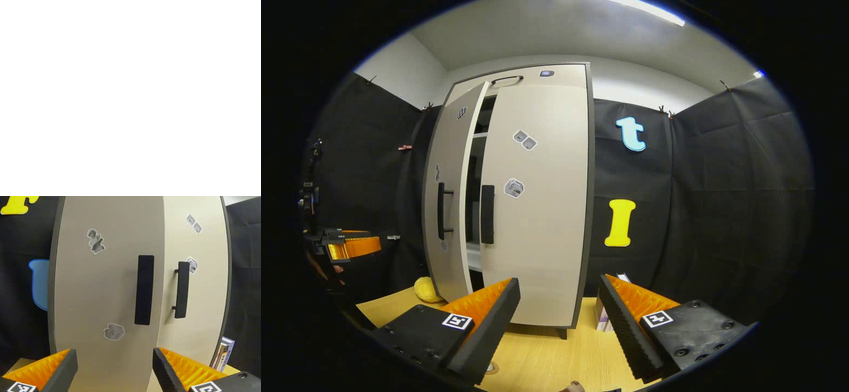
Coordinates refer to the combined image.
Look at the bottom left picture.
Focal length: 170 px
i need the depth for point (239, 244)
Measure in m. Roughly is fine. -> It's 0.98 meters away.
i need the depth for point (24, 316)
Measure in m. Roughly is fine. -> It's 0.83 meters away.
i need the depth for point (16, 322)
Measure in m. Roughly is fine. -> It's 0.80 meters away.
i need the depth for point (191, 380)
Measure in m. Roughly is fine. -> It's 0.09 meters away.
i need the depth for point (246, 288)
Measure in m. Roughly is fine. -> It's 0.98 meters away.
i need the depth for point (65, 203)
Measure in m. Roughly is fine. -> It's 0.36 meters away.
